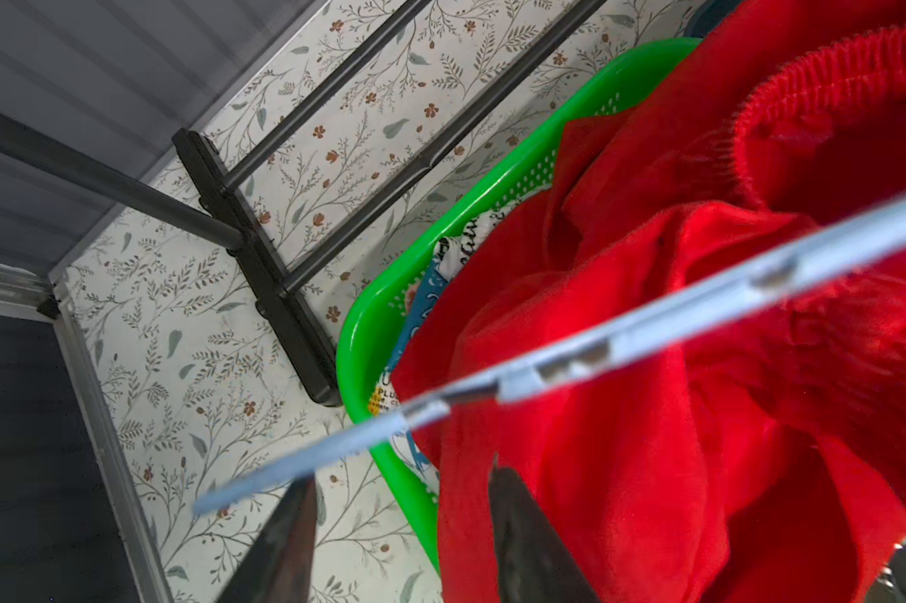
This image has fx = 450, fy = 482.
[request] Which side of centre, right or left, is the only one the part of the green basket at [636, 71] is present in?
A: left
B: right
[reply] B
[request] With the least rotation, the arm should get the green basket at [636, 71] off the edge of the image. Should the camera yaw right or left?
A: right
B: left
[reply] B
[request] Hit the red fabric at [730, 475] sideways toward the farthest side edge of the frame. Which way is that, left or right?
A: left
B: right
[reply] A
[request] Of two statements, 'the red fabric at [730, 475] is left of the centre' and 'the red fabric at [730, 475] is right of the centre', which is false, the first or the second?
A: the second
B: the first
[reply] B
